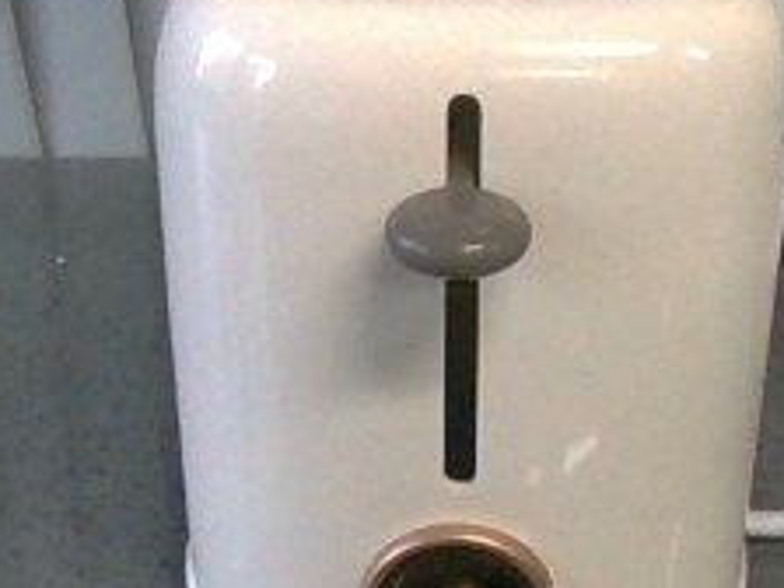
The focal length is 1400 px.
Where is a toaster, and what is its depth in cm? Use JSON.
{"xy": [470, 183], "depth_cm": 24.6}
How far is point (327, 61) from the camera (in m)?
0.25
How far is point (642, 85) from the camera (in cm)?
24.5
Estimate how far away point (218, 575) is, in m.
0.31
